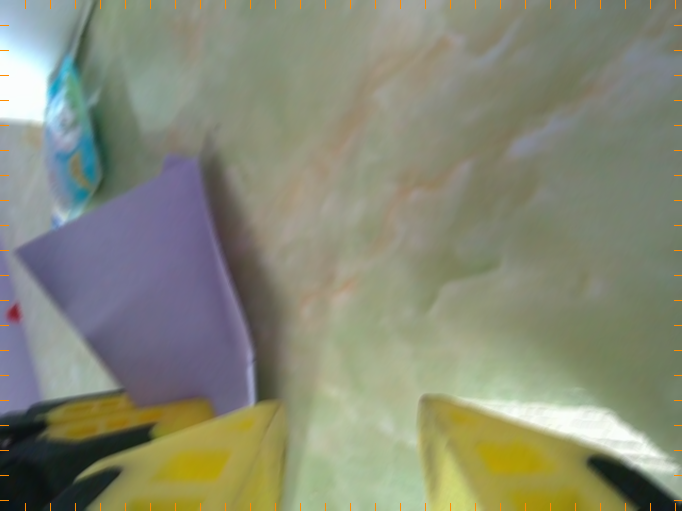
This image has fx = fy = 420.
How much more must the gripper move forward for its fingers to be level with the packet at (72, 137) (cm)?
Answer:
19.2 cm.
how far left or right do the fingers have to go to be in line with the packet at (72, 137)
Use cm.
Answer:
Left by 17.0 cm.
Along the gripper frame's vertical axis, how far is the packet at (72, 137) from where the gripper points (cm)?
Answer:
Up by 3.2 cm.
